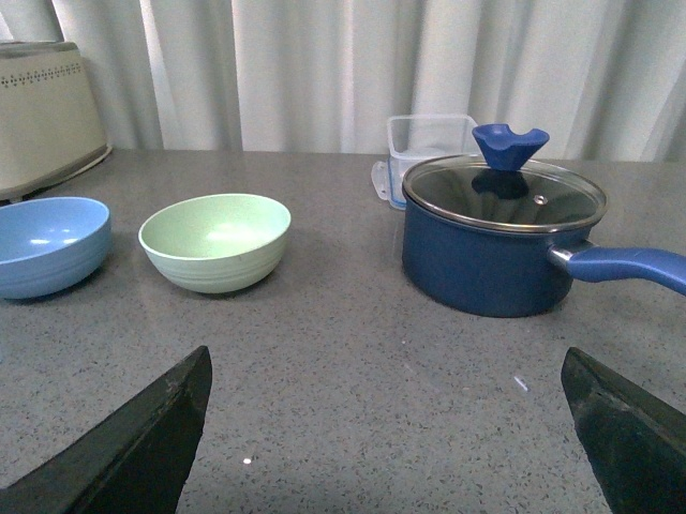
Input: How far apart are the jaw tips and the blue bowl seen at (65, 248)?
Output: about 0.35 m
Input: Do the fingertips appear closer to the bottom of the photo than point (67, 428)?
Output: no
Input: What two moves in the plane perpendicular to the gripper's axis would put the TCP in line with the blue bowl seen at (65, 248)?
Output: left 0.24 m, down 0.10 m
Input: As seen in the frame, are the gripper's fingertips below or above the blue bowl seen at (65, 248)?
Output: below
